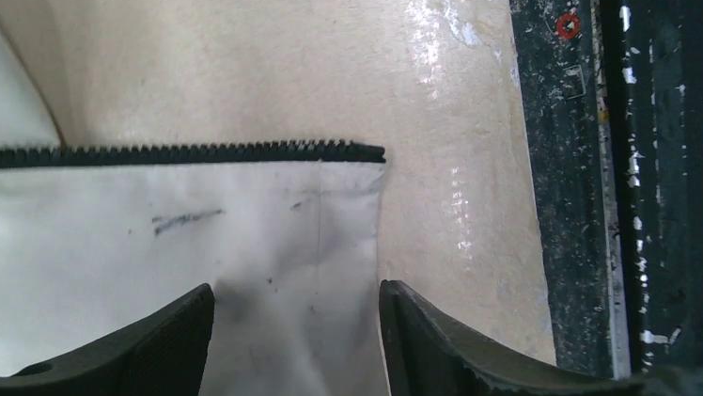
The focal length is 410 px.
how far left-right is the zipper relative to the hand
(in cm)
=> right: 1.3
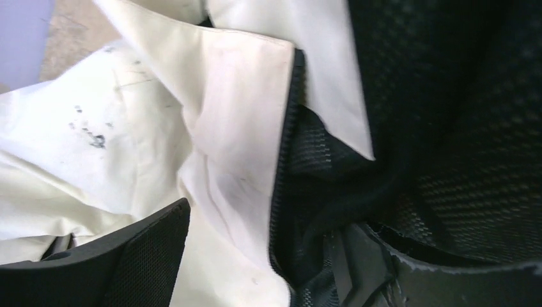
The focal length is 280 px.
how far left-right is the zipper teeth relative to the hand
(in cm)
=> right: 1.7
